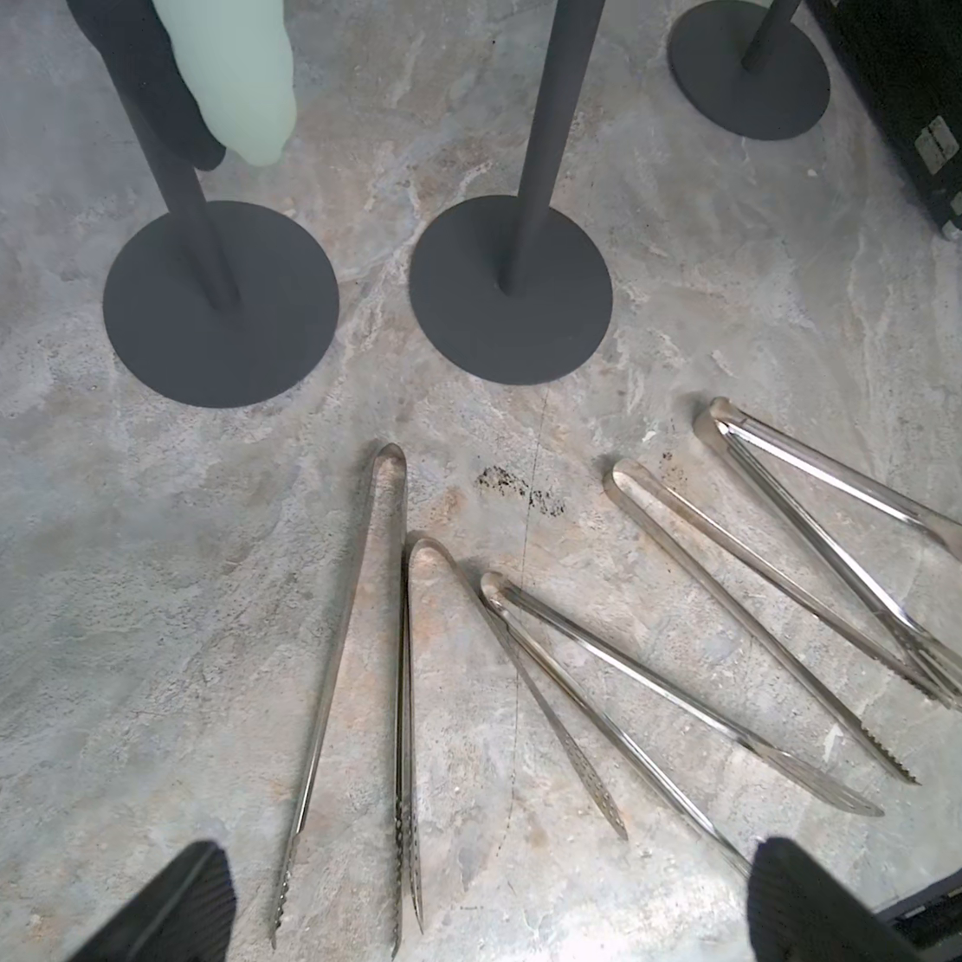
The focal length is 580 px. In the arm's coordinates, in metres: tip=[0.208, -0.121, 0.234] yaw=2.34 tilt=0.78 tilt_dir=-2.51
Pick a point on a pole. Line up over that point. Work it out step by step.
Pole: at (559, 58)
Spot straight below the gripper: (432, 764)
Offset right in the image ≈ 0.042 m
Offset up in the image ≈ 0.281 m
Image right, in the arm's axes = (cos(yaw), sin(yaw)) = (cos(2.34), sin(2.34)) = (-0.696, 0.718)
Image up, in the arm's axes = (-sin(yaw), cos(yaw)) = (-0.718, -0.696)
Move = offset right · image right + offset up · image up = 0.042 · (-0.696, 0.718) + 0.281 · (-0.718, -0.696) = (-0.231, -0.165) m
Target = tip + move = (0.208, -0.121) + (-0.231, -0.165) = (-0.023, -0.286) m
Distance to move = √((-0.231)² + (-0.165)²) = 0.284 m
Already lined up (within 0.02 m)? 0.284 ≥ 0.02, so no
